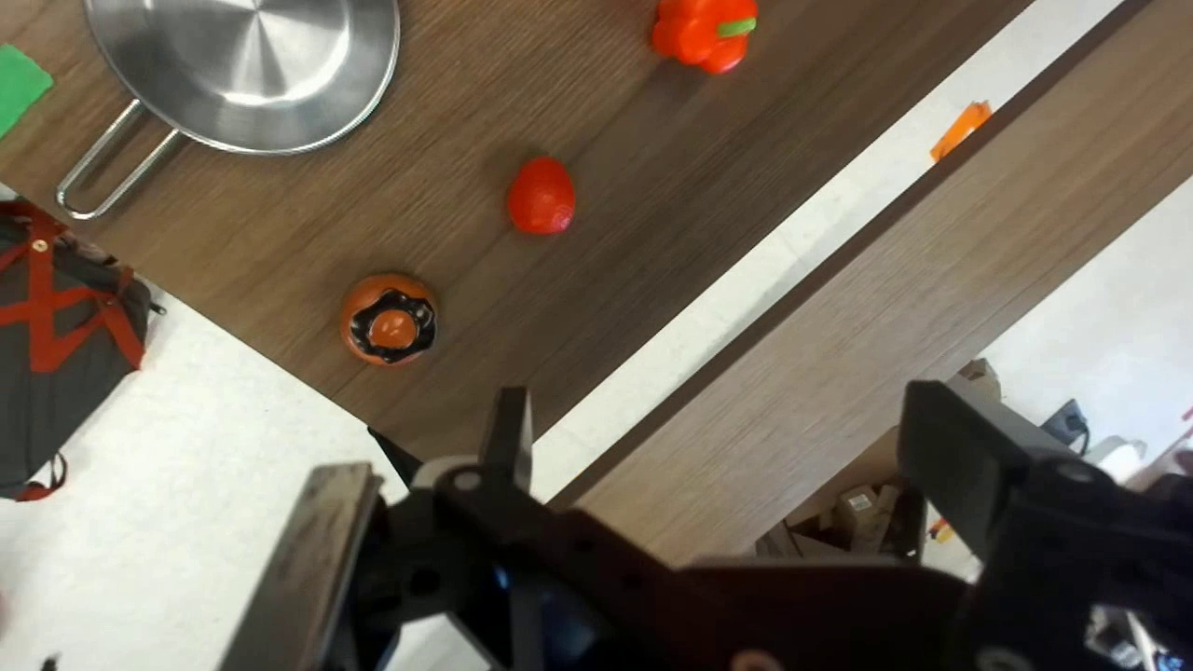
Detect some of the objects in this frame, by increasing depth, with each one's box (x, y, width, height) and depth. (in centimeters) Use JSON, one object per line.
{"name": "silver metal pan", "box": [56, 0, 344, 220], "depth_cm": 35.4}
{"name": "red toy tomato", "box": [507, 157, 69, 78], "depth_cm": 41.1}
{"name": "gray and red backpack", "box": [0, 201, 153, 299], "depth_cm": 87.9}

